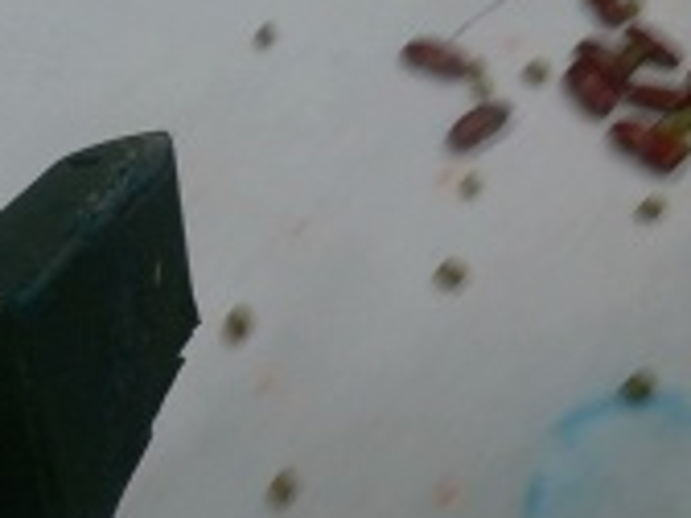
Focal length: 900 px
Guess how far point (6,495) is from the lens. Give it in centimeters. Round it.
The depth is 8 cm.
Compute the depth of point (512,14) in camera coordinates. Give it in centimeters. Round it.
Somewhere near 22 cm.
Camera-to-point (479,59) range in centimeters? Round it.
22 cm from the camera.
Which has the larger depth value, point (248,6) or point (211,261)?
point (248,6)
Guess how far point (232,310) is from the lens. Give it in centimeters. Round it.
I'd say 19 cm.
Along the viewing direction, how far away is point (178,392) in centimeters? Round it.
Somewhere near 18 cm.
